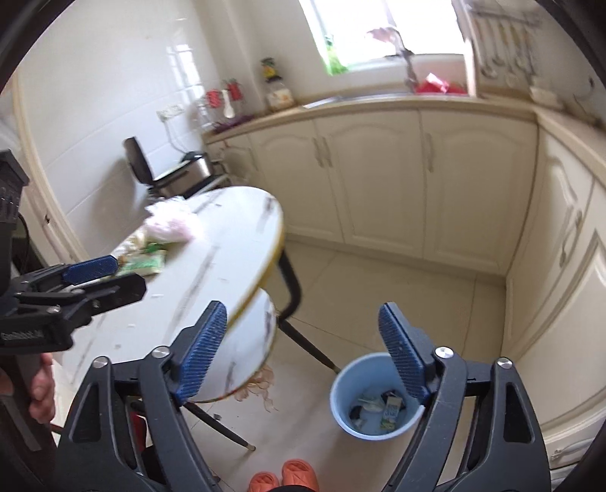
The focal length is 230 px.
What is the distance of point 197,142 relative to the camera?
1.328 meters

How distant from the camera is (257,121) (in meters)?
1.118

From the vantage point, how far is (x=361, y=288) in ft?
3.574

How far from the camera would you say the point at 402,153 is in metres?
0.755

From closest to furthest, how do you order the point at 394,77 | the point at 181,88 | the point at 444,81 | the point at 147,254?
the point at 147,254, the point at 444,81, the point at 394,77, the point at 181,88

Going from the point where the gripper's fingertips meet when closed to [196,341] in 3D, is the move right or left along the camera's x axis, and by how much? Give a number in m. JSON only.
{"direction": "left", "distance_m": 0.041}

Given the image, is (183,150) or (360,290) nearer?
(360,290)

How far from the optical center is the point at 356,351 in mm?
850

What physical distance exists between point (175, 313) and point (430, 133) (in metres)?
0.845

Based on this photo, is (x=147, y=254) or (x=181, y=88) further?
(x=181, y=88)

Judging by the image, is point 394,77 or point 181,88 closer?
point 394,77

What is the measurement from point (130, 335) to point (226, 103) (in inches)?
56.90

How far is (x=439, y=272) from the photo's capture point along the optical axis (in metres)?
0.996

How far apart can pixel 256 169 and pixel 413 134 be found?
0.861 meters

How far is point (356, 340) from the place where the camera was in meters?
0.892

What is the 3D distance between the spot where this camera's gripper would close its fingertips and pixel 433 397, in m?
0.087

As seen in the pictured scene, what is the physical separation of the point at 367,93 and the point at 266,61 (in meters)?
0.714

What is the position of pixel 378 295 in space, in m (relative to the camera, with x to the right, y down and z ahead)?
(0.360, 0.241, 1.034)

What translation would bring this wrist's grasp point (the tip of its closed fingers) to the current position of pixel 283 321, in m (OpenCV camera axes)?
(-0.045, 0.157, 0.430)

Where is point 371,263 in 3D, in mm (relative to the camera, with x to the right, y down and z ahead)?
(373, 105, 1196)

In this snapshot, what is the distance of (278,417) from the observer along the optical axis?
2.308 ft

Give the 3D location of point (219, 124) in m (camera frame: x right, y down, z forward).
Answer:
(-0.535, -0.781, 1.328)

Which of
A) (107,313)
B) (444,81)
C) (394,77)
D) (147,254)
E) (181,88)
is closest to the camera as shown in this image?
(107,313)

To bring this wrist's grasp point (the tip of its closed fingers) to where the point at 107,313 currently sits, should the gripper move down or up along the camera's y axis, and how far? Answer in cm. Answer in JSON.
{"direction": "down", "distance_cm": 8.5}

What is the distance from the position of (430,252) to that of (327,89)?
115.8 cm

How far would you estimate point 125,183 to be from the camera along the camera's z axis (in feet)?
3.316

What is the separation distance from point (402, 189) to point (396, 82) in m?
0.720
